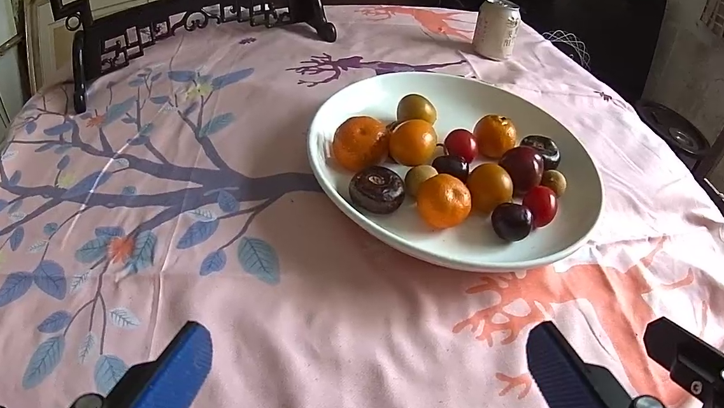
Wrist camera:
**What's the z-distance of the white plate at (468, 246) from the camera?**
27.3 cm

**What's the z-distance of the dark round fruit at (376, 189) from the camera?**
27.8 cm

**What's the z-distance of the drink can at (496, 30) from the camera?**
51.2 cm

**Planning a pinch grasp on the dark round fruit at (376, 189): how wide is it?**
4.0 cm

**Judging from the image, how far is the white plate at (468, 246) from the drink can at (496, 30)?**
39.6 cm

